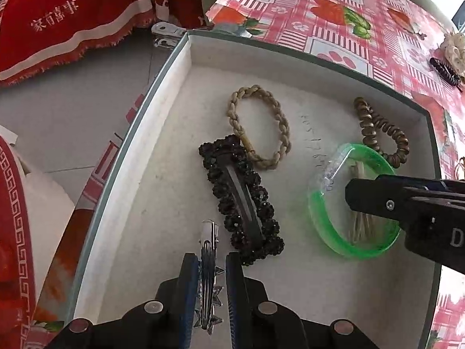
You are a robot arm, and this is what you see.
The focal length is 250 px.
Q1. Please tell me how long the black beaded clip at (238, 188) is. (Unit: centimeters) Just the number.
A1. 7.7

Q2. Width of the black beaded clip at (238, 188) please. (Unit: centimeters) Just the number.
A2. 2.9

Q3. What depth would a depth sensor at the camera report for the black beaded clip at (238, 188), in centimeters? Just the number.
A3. 14.1

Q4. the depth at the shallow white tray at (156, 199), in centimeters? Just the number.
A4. 14.8

